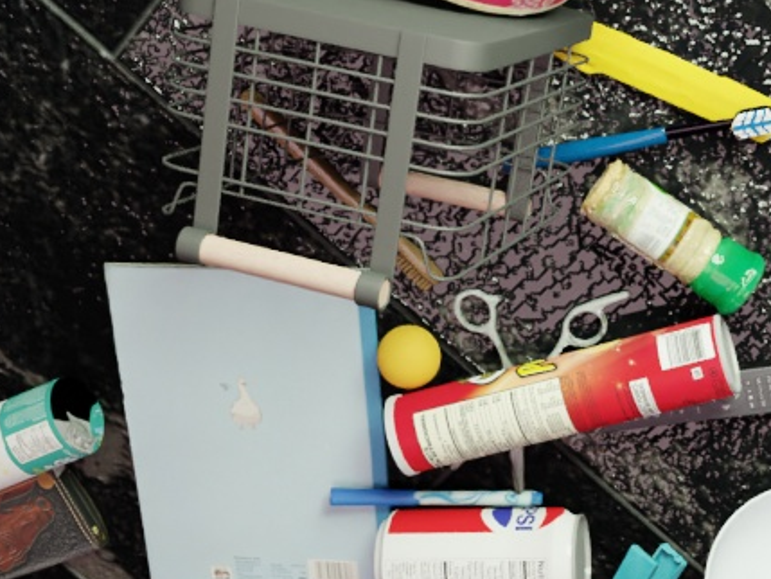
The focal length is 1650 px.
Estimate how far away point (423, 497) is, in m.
1.088
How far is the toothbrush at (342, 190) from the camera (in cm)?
101.7
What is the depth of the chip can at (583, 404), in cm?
101.6
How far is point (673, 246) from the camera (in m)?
0.958
